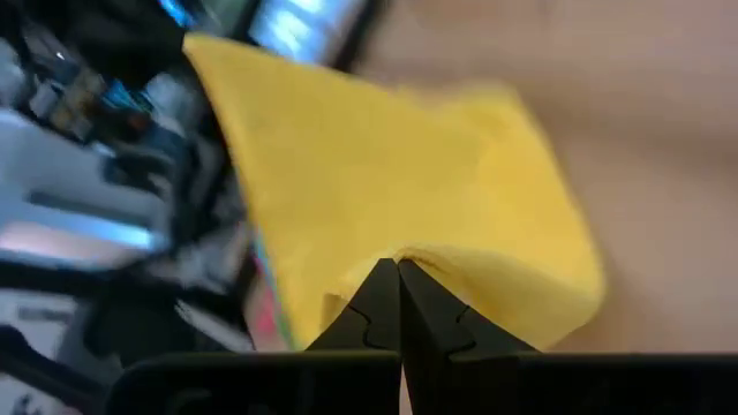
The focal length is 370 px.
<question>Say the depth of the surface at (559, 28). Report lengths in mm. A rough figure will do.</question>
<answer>330</answer>
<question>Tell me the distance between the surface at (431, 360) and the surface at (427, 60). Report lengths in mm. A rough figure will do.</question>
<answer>460</answer>
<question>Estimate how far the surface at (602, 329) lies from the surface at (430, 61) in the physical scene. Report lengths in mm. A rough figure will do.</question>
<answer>354</answer>
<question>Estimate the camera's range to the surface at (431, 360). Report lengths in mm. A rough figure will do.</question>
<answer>69</answer>
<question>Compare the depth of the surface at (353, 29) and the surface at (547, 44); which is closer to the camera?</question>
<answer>surface at (547, 44)</answer>
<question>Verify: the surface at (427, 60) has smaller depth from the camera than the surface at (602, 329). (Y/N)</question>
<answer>N.</answer>
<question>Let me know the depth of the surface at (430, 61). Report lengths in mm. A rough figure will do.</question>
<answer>465</answer>
